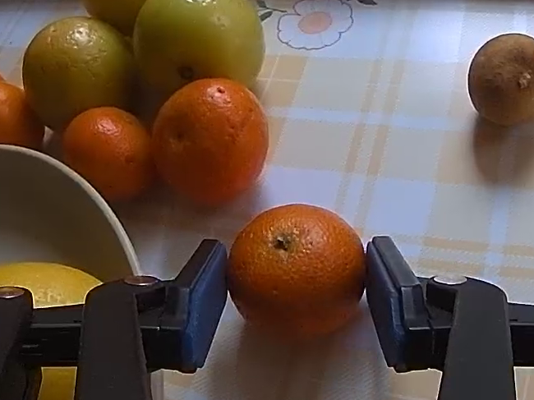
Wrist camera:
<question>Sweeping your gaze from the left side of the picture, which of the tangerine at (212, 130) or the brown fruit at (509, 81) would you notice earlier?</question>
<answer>the tangerine</answer>
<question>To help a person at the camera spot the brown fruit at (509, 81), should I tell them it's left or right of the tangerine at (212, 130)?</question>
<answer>right</answer>
